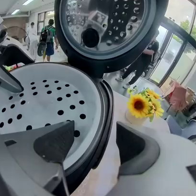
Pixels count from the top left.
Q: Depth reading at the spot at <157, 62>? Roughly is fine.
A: around 2.2 metres
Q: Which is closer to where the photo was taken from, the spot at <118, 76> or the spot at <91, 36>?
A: the spot at <91, 36>
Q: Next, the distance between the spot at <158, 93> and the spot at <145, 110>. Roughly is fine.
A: around 3.1 metres
